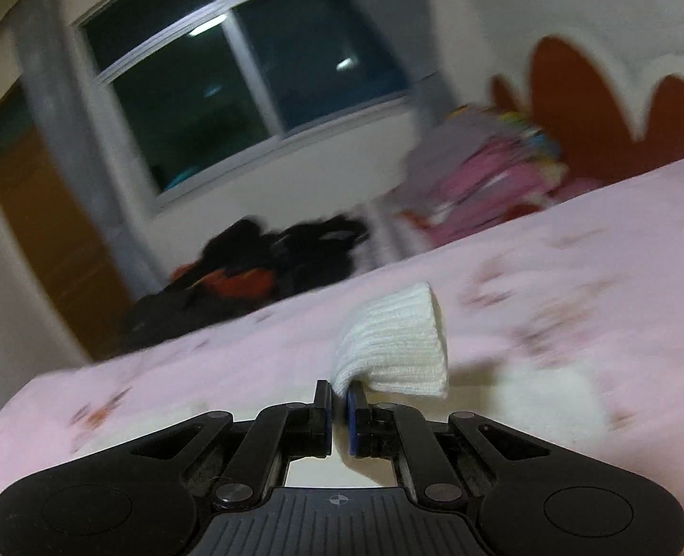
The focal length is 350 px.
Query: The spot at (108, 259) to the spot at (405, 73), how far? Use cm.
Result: 188.3 cm.
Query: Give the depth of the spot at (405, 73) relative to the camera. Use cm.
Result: 146.9 cm.
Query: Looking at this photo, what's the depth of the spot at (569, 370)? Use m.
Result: 0.233 m.
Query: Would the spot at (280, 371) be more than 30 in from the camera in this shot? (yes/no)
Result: No.
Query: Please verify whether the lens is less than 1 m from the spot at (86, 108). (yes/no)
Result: No.
